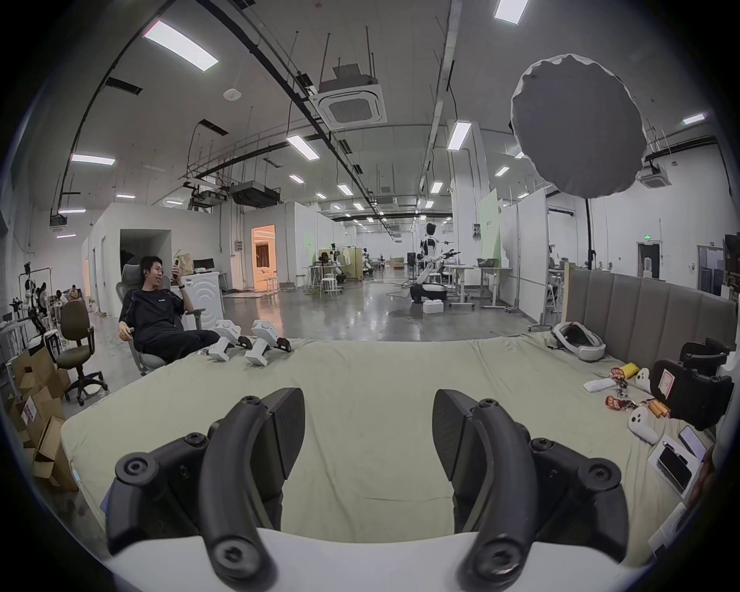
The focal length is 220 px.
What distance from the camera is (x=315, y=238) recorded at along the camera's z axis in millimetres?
7580

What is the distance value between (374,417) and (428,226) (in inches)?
162.16

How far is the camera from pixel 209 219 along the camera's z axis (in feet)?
19.258

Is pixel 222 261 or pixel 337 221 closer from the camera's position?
pixel 222 261

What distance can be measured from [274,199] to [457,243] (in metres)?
5.984

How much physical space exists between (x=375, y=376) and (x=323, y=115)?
3766 mm

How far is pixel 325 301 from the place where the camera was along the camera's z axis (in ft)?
15.802

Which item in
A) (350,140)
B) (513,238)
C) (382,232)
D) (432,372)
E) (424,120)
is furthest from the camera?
(382,232)

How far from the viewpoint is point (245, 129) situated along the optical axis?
13.301 feet

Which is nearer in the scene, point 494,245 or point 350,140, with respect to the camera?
point 494,245

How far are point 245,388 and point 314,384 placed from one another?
0.240 meters

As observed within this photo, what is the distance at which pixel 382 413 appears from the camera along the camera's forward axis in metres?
0.517

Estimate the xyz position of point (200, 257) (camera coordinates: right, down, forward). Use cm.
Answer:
(-546.2, -127.5, 562.6)

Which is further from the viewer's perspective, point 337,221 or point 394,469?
point 337,221

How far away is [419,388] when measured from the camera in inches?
24.62

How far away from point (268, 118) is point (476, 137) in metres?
5.762

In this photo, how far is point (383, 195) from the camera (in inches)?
299.55

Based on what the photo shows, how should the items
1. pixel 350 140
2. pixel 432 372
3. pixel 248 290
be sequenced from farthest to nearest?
pixel 248 290, pixel 350 140, pixel 432 372

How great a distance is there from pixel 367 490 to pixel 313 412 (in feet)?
0.915

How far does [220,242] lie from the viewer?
246.97 inches

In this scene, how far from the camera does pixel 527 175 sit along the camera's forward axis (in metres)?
5.638

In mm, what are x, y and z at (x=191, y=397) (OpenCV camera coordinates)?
(-582, 329, 506)

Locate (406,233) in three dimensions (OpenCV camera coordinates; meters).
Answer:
(1.249, -2.173, 7.231)
